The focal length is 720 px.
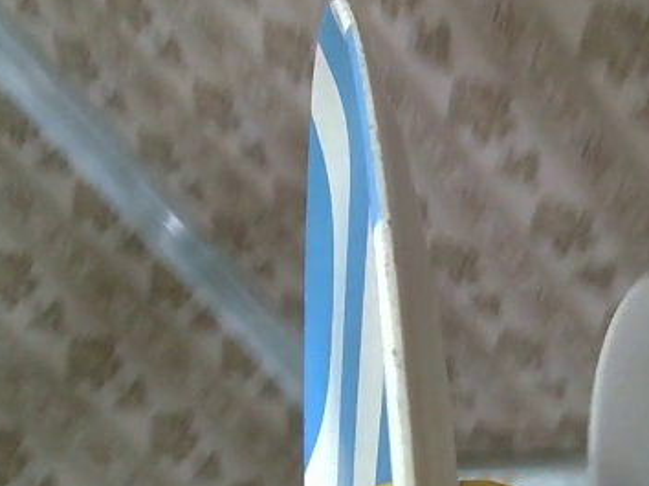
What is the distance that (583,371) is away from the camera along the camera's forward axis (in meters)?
0.75

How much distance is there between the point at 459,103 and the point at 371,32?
9.8 centimetres

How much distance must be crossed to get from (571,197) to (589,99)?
0.333ft

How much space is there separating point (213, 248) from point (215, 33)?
33.4cm

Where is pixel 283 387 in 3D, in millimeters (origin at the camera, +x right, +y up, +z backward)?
(-55, -205, -1034)

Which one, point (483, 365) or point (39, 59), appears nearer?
point (483, 365)

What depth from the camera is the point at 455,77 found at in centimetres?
60.3

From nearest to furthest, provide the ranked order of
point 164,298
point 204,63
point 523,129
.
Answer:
point 523,129 → point 204,63 → point 164,298

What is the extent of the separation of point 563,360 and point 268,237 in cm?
38.4

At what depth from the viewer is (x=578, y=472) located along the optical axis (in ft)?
2.64

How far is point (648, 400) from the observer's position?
0.943 feet

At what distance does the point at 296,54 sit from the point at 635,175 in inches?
13.04

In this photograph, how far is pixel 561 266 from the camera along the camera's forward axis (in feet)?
2.20

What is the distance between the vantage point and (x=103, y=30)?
81.9cm

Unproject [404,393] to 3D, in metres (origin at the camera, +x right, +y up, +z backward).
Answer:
(0.007, -0.014, -0.066)

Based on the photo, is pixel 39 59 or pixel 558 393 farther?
pixel 39 59

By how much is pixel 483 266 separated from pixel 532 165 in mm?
149

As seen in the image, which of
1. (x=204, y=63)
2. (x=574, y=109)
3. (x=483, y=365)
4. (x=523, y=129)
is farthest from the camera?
(x=483, y=365)

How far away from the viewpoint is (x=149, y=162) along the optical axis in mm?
934

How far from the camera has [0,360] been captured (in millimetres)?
839

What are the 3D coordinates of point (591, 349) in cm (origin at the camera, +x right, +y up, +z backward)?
(27.9, -11.2, -72.0)

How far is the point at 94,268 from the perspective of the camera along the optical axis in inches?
36.31

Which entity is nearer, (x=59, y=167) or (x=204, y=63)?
(x=204, y=63)
